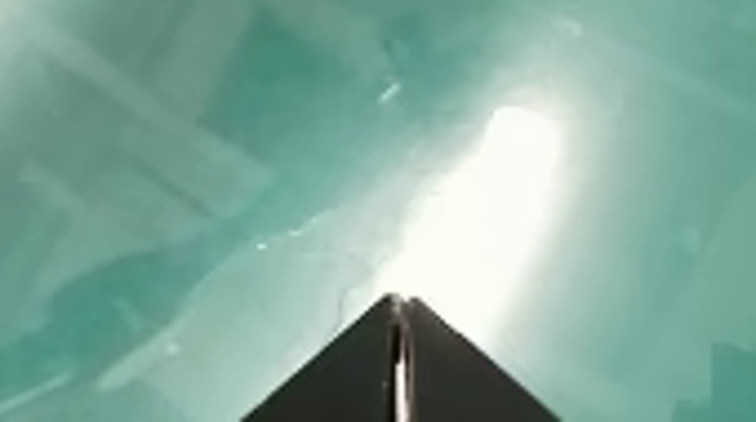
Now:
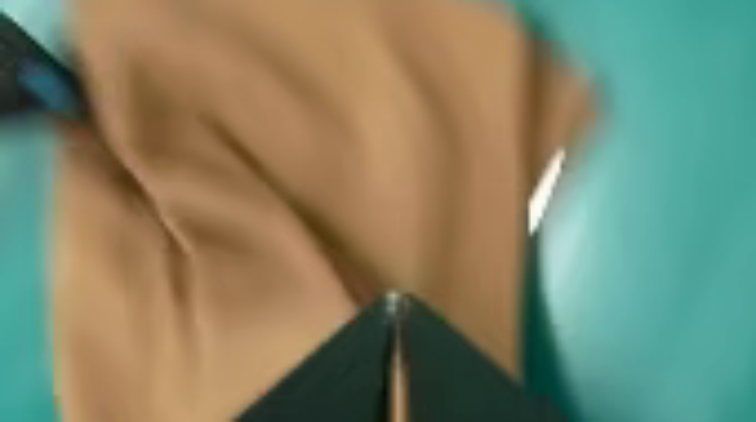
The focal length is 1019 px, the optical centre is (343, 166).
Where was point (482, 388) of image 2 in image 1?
on the gripper
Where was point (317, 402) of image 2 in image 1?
on the gripper
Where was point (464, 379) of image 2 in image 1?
on the gripper
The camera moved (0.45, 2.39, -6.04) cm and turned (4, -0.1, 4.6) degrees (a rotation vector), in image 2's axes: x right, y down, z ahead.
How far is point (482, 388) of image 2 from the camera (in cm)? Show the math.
In image 1: it moves with the camera, so can't triangulate
Depth by eye ≈ 13.1 cm
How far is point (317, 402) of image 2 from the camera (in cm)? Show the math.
In image 1: it moves with the camera, so can't triangulate
Depth by eye ≈ 12.5 cm
